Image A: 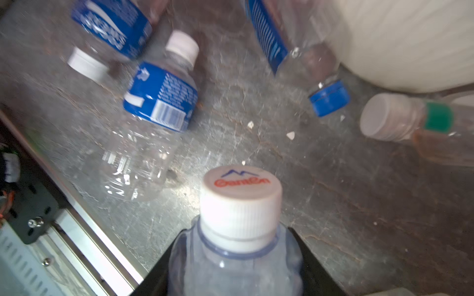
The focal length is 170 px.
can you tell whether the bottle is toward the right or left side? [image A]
right

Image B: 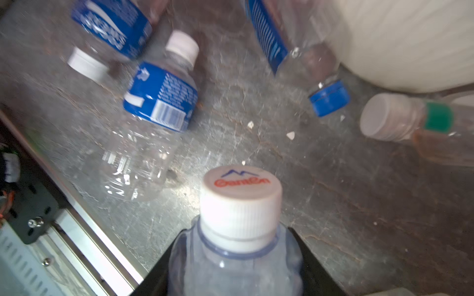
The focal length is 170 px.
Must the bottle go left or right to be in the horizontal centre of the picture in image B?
left

